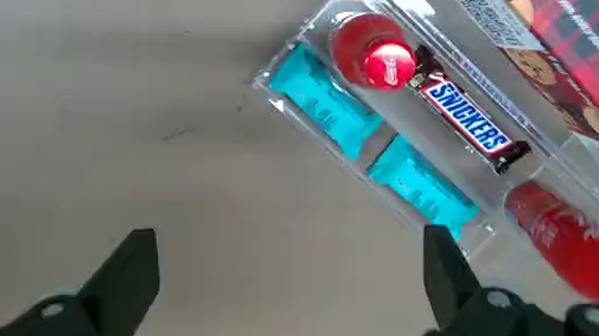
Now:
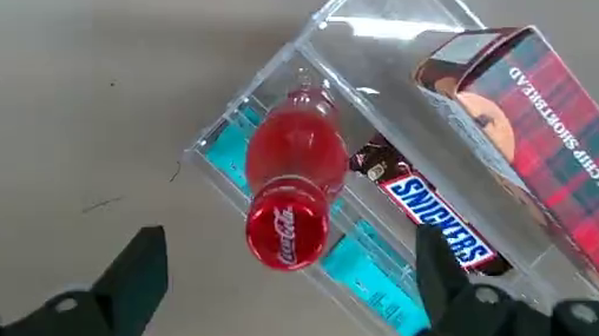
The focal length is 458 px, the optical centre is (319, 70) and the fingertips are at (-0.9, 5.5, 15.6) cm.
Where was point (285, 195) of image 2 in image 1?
[386, 41]
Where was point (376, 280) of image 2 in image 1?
[415, 179]
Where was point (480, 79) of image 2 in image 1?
out of view
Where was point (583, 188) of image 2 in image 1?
[579, 40]
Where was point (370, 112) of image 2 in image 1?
[417, 24]
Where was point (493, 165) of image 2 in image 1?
[514, 42]
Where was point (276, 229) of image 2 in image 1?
[384, 61]
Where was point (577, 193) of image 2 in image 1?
[575, 44]
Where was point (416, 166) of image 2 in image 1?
[449, 72]
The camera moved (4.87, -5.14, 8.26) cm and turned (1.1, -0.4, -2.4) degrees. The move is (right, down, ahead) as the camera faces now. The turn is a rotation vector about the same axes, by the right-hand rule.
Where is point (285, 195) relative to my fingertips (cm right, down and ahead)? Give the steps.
In image 1: (386, 41)
Lens distortion: small
Without the rotation = (386, 41) rotated by (-1.1, 0.4, 2.4) degrees = (390, 53)
Shift in y = 53 − 195 = -142 px
Pixels from centre = 53 − 70 = -17 px
Depth = (focal length × move down − pixels from centre × move ahead) / shift = (458 × (-5.14) − (-17) × 8.26) / (-142) = (-2354.12 − (-140.42)) / (-142) = -2213.7 / (-142) = 15.6 cm
Right of the camera = (x − centre x) × depth / focal length = (285 − 319) × 15.6 / 458 = -1.2 cm
Down from the camera = (y − centre y) × depth / focal length = (195 − 70) × 15.6 / 458 = 4.3 cm
From the fingertips = (right, down, depth) − fingertips = (-1.2, 4.3, 15.6) − (-0.9, 5.5, 15.6) = (-0.3, -1.2, 0.0) cm
If I closed now, would that point be between the fingertips? maybe
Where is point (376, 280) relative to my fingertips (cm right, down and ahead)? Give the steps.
In image 1: (415, 179)
Lens distortion: small
Without the rotation = (415, 179) rotated by (-1.1, 0.4, 2.4) degrees = (414, 193)
Shift in y = 193 − 280 = -87 px
Pixels from centre = 193 − 70 = 123 px
Depth = (focal length × move down − pixels from centre × move ahead) / shift = (458 × (-5.14) − 123 × 8.26) / (-87) = (-2354.12 − 1015.98) / (-87) = -3370.1 / (-87) = 38.7 cm
Right of the camera ≈ 4.8 cm
Down from the camera ≈ 17.9 cm
From the fingertips = (right, down, depth) − fingertips = (4.8, 17.9, 38.7) − (-0.9, 5.5, 15.6) = (5.7, 12.4, 23.1) cm
If I closed now, would that point be between the fingertips? no
